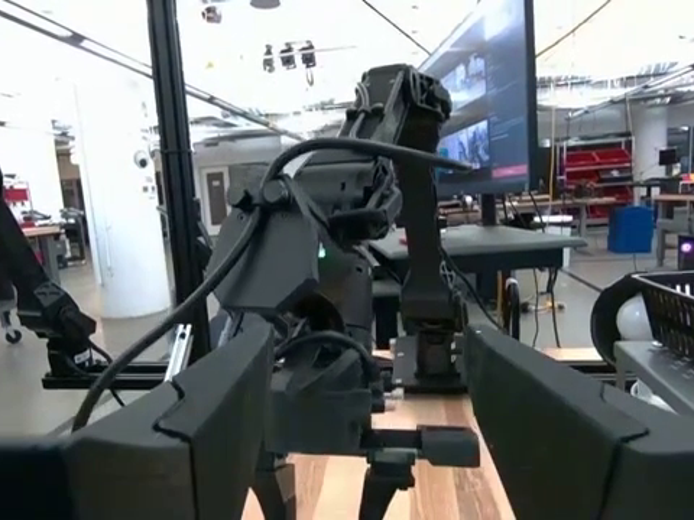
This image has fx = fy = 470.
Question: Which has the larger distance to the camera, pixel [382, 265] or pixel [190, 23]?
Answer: pixel [190, 23]

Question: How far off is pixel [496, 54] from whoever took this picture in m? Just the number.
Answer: 1.01

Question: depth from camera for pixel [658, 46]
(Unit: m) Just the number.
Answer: 4.94

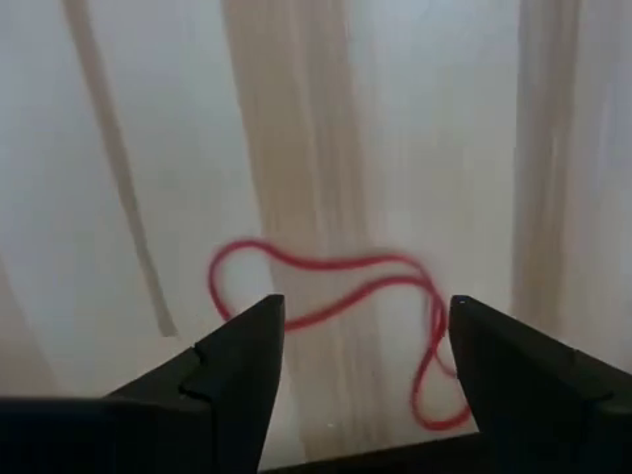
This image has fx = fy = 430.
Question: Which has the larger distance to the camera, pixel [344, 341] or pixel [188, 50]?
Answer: pixel [344, 341]

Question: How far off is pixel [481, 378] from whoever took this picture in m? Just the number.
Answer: 0.09

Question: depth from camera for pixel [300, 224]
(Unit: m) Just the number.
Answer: 0.15

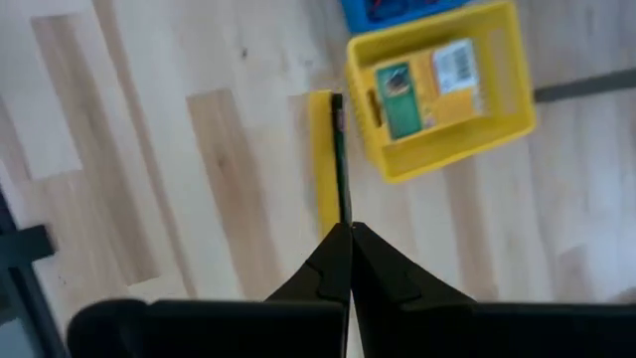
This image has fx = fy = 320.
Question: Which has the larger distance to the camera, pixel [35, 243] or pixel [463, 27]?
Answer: pixel [463, 27]

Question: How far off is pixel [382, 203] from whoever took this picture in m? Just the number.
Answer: 0.32

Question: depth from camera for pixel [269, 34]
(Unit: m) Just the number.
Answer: 0.27

